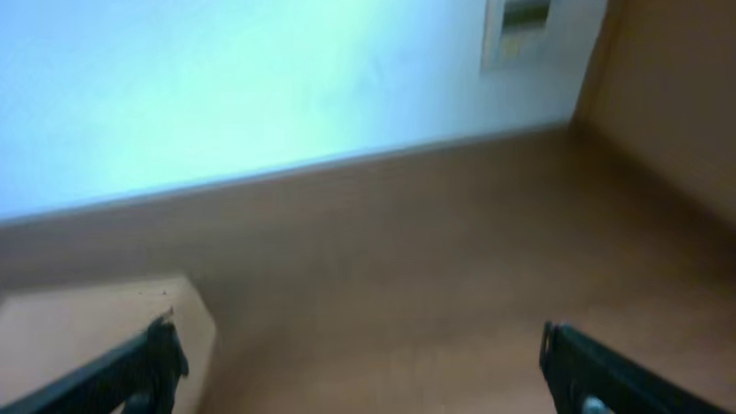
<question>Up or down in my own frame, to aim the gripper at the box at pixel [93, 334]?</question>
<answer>Down</answer>
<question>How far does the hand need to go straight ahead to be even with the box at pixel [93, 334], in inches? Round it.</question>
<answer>8 in</answer>
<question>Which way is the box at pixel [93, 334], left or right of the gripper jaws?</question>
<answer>Left</answer>
